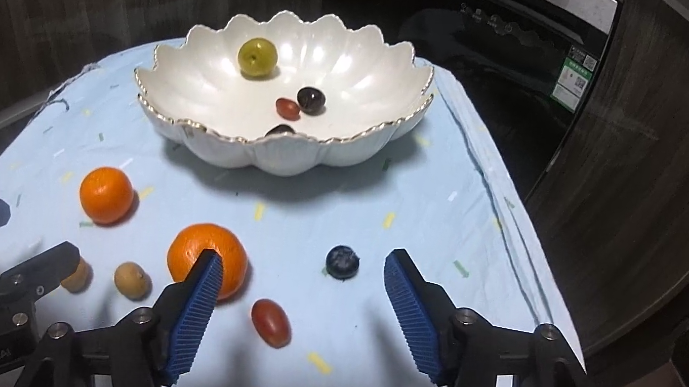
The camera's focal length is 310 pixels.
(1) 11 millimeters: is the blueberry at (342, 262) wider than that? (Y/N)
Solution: Y
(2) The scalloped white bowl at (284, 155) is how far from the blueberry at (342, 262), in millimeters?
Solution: 76
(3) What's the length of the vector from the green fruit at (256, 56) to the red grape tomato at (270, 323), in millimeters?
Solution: 288
